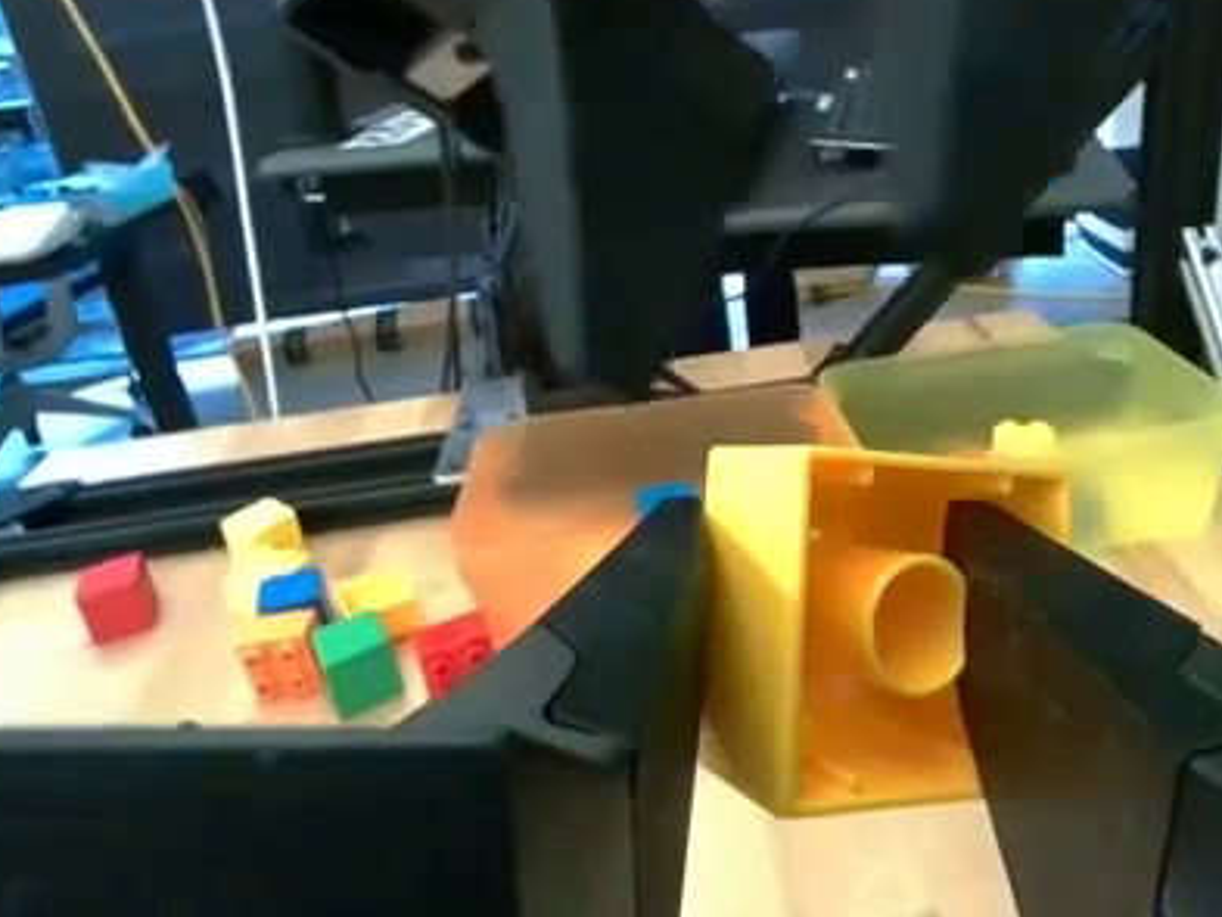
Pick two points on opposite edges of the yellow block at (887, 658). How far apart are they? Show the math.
Real size ≈ 3.1 cm
Endpoints: (887, 455), (887, 803)
Apparent size = 803 - 455 = 348 px
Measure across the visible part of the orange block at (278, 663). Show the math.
Real size ≈ 3.8 cm
Endpoints: (274, 616), (282, 699)
Apparent size = √((282 - 274)² + (699 - 616)²) = 83 px
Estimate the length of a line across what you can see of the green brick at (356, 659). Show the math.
Real size ≈ 4.1 cm
Endpoints: (343, 619), (372, 707)
Apparent size = √((372 - 343)² + (707 - 619)²) = 93 px
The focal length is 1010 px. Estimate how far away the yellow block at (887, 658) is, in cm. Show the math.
Depth = focal length × real size / apparent size = 1010 × 3.1 / 348 = 9.0 cm
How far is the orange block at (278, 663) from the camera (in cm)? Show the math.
Depth = focal length × real size / apparent size = 1010 × 3.8 / 83 = 46.2 cm
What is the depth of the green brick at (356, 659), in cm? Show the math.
Depth = focal length × real size / apparent size = 1010 × 4.1 / 93 = 44.5 cm
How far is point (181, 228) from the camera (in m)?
2.347
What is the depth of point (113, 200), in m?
1.858
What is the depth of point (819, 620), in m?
0.092
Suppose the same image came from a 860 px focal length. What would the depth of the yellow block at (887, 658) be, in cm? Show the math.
Depth = focal length × real size / apparent size = 860 × 3.1 / 348 = 7.7 cm
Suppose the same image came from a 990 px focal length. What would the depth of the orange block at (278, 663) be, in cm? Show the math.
Depth = focal length × real size / apparent size = 990 × 3.8 / 83 = 45.3 cm
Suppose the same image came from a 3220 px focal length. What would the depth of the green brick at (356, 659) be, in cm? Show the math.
Depth = focal length × real size / apparent size = 3220 × 4.1 / 93 = 142.0 cm
